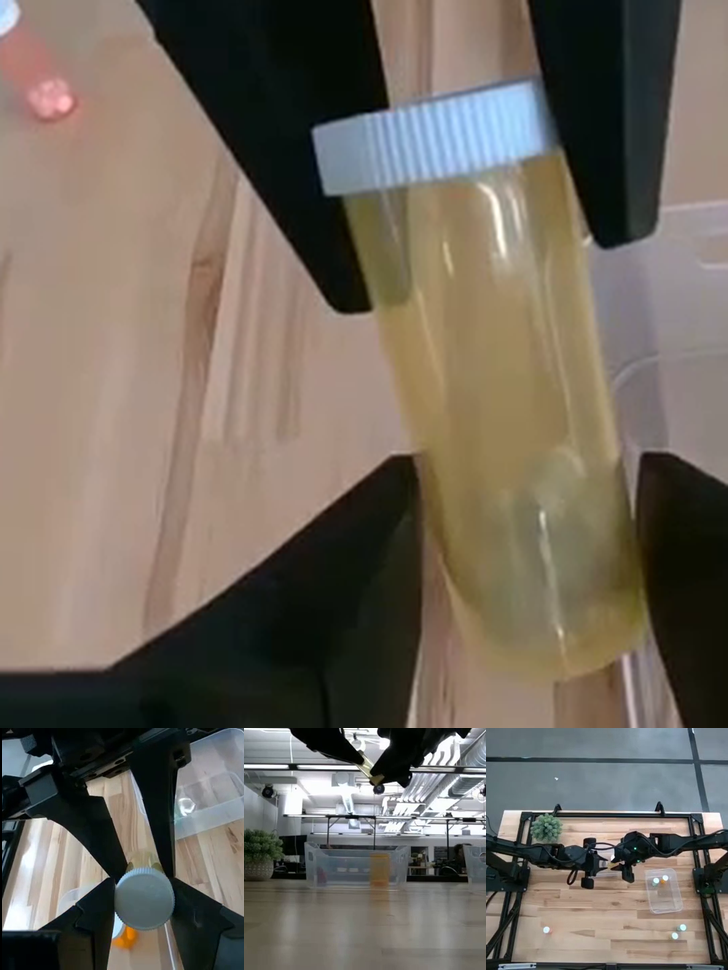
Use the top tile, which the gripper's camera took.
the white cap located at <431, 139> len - 0.024 m
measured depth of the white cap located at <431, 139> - 0.085 m
